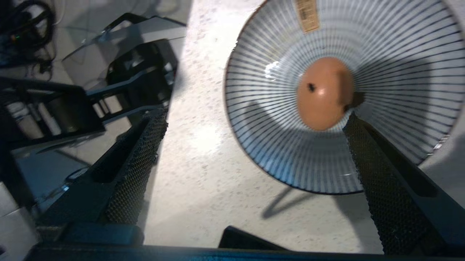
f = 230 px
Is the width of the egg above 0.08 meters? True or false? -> false
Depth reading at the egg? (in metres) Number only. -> 0.169
